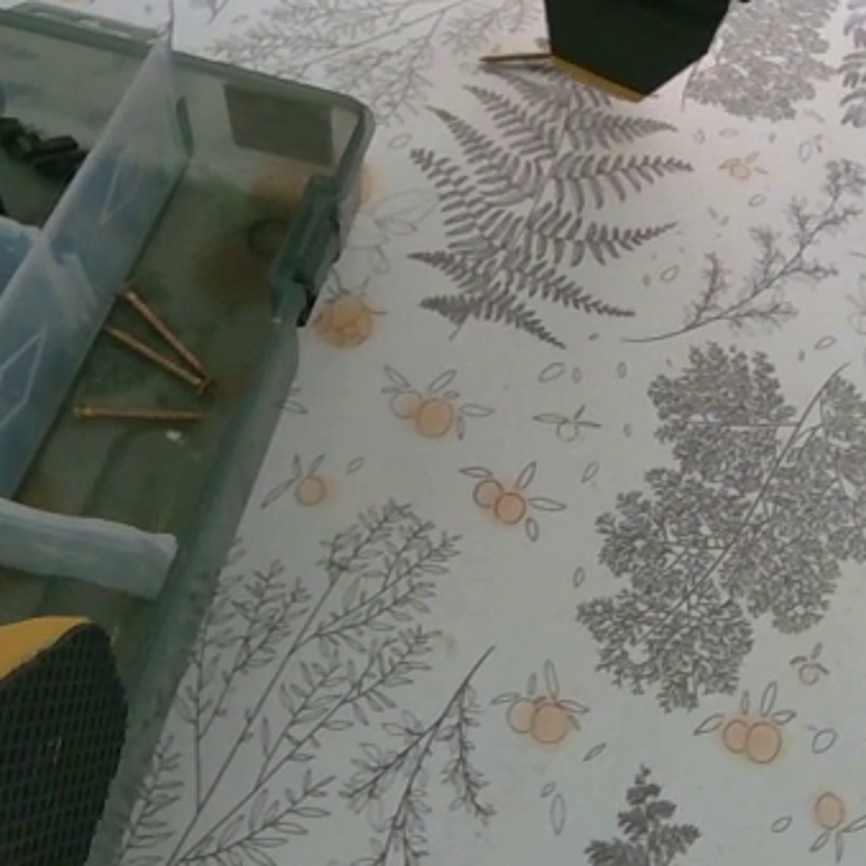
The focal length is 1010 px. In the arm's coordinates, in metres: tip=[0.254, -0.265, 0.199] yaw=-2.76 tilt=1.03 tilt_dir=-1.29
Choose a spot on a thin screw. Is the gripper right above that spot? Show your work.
Thin screw: pixel (134, 300)
Spot straight below the gripper: (479, 844)
Gap right in the picture ≈ -0.113 m
Gap up in the picture ≈ 0.147 m
Picture right, in the arm's axes = (cos(yaw), sin(yaw)) = (cos(-2.76), sin(-2.76)) = (-0.928, -0.372)
Picture up, in the arm's axes = (-sin(yaw), cos(yaw)) = (0.372, -0.928)
Move = gap right · picture right + gap up · picture up = -0.113 · (-0.928, -0.372) + 0.147 · (0.372, -0.928) = (0.160, -0.094) m
New position = tip + move = (0.254, -0.265) + (0.160, -0.094) = (0.414, -0.359) m
Distance to move = √(0.160² + (-0.094)²) = 0.186 m
Lined up (within 0.02 m)? 0.186 ≥ 0.02, so no
